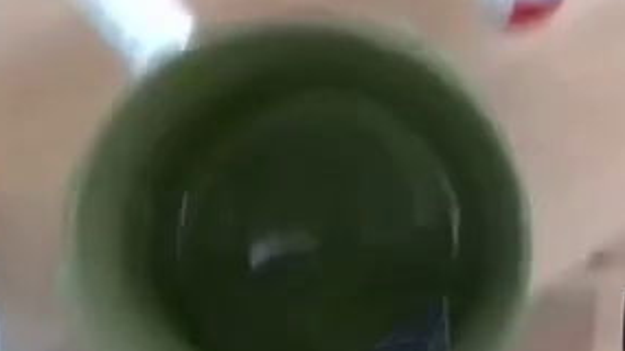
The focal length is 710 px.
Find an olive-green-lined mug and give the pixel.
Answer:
(299, 233)

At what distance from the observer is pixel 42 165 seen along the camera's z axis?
243 millimetres

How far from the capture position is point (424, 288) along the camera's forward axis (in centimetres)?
22.0

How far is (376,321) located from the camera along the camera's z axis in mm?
221

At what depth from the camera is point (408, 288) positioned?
0.220m

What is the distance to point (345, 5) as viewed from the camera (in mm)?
243

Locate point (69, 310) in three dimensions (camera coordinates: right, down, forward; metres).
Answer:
(-0.073, 0.042, 0.240)

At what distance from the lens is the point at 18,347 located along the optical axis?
0.240 metres

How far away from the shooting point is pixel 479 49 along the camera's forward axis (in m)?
0.239

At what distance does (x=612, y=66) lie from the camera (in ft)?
0.769

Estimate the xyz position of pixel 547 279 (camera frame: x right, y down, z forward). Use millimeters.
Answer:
(79, 35, 231)
